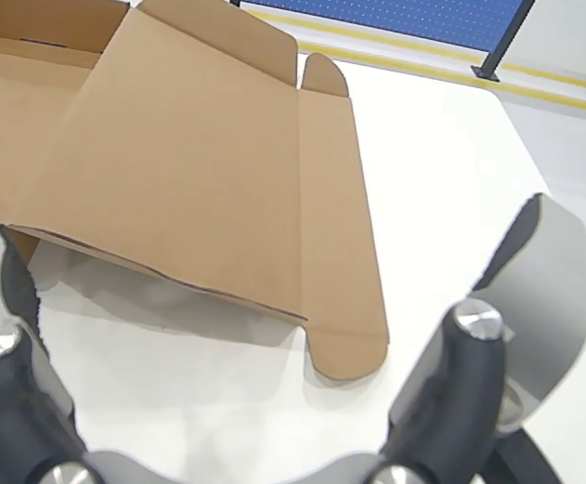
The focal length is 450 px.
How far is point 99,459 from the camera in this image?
62mm

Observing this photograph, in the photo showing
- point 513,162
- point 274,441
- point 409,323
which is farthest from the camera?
point 513,162

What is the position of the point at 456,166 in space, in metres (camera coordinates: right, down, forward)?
(0.174, -0.080, 0.489)

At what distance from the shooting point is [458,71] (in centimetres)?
246.7

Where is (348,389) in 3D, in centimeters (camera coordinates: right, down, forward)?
(3.6, 9.6, 30.5)

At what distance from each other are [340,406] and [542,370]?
0.226 m

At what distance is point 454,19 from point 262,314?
2527 millimetres

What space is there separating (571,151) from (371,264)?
220.0 centimetres

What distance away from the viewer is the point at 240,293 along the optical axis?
0.299 metres

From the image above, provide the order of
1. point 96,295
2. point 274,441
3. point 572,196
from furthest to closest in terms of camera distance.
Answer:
point 572,196, point 96,295, point 274,441

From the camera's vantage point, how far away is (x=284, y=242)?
1.161 feet

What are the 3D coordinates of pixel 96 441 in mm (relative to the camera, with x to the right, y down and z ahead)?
(-110, 113, 247)

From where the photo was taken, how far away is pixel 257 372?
296 millimetres

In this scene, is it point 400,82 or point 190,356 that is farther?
point 400,82

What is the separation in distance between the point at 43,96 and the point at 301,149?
264 millimetres

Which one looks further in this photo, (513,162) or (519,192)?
(513,162)

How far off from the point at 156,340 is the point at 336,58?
220.9 centimetres

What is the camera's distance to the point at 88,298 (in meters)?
0.295

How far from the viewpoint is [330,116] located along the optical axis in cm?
49.0

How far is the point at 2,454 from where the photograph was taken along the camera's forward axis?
64mm

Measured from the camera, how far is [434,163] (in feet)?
1.587

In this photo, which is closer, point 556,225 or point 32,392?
point 32,392

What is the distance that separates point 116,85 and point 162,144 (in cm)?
7.2
